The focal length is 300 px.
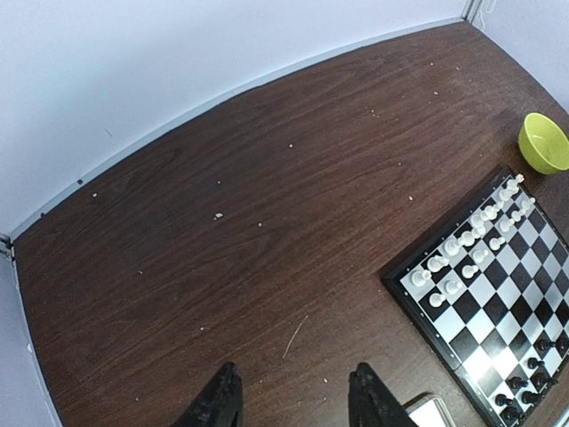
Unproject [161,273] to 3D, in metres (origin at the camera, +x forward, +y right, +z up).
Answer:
(0.350, -0.165, -0.065)

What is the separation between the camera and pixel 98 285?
1.131 feet

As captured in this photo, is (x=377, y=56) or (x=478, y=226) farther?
(x=377, y=56)

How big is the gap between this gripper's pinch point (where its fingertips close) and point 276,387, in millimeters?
245

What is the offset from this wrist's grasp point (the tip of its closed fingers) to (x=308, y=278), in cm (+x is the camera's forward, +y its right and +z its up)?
(25.1, 1.7, -1.3)

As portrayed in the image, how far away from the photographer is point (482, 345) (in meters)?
0.288

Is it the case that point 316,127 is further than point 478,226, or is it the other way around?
point 316,127

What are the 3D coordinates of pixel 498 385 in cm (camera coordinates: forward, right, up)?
(26.8, 25.0, -19.8)

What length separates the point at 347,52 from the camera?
492mm

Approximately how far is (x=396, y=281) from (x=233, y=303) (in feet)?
0.620

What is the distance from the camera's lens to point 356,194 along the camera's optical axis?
382mm

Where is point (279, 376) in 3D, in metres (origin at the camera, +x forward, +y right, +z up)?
(0.304, -0.014, -0.172)

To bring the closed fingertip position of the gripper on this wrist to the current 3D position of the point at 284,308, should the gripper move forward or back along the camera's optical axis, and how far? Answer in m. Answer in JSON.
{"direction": "forward", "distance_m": 0.239}

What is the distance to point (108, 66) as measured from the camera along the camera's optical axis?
12.16 inches

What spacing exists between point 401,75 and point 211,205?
1.294 feet

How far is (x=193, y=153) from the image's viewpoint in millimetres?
414

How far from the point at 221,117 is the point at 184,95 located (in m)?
0.073

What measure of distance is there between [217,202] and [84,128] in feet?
0.790

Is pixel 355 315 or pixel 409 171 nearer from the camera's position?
pixel 355 315

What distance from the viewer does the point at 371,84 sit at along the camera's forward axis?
1.503ft

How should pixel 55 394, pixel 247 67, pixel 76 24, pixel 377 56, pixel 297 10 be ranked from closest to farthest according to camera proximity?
1. pixel 76 24
2. pixel 55 394
3. pixel 297 10
4. pixel 247 67
5. pixel 377 56

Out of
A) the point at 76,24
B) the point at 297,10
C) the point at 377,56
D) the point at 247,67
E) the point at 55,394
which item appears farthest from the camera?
the point at 377,56

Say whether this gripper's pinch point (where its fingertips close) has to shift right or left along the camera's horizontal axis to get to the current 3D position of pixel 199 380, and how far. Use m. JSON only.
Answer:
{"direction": "left", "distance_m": 0.108}

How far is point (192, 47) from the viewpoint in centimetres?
36.1

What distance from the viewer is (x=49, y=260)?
35.9 cm

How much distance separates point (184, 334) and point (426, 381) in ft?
0.953

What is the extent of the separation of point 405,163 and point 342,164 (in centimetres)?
9.2
